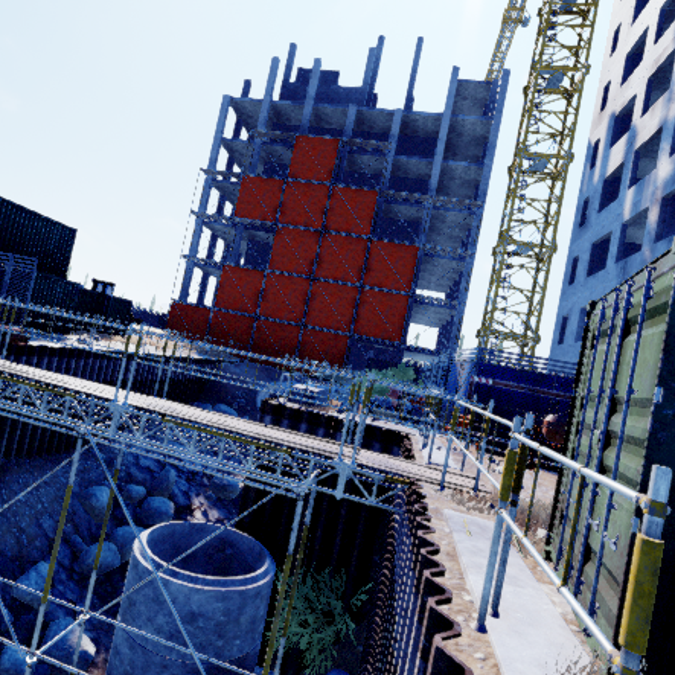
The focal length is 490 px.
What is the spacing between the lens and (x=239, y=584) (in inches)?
410

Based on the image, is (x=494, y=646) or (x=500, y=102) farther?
(x=500, y=102)

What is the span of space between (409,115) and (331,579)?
130 feet

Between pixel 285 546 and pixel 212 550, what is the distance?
1.98 m

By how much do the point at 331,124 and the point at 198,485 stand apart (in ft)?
121

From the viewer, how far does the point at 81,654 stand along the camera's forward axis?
1124cm

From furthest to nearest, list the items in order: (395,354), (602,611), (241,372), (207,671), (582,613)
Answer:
(395,354)
(241,372)
(207,671)
(602,611)
(582,613)

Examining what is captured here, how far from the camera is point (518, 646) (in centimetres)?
319

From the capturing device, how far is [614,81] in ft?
110

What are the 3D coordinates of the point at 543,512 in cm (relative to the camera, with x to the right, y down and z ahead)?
(251, 218, 654)

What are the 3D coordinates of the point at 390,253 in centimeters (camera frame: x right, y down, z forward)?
(394, -675, 3954)

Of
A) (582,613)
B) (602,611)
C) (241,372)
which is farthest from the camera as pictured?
(241,372)

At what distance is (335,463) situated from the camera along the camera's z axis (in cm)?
765

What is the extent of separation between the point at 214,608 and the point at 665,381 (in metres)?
9.86

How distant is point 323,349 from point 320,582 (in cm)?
2739

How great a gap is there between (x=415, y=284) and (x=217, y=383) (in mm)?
18896

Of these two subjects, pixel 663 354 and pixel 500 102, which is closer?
pixel 663 354

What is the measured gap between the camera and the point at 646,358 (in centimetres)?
345

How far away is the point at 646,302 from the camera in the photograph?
3.58 metres

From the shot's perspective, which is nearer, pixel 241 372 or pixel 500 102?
pixel 241 372

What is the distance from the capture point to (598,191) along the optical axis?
3258 centimetres

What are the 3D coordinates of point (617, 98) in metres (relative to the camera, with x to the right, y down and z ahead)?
(17.05, -14.91, 32.31)

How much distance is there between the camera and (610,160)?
3148 centimetres
